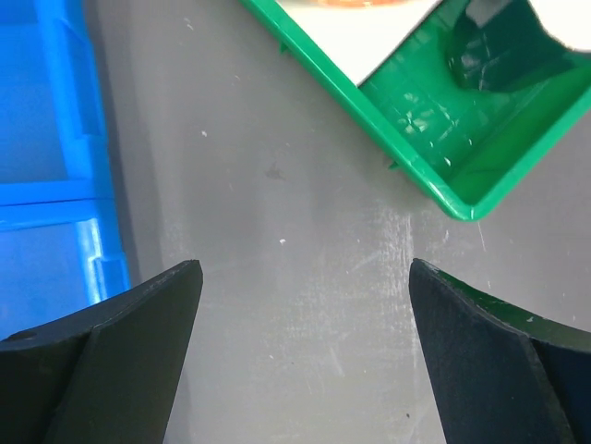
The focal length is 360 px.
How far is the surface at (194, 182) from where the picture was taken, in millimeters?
289 millimeters
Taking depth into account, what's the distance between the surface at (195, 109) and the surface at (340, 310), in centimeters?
20.2 centimeters
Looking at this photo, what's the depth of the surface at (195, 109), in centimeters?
28.6 centimeters
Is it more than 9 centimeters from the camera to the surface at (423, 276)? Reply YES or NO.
YES
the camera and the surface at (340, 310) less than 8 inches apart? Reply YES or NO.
NO
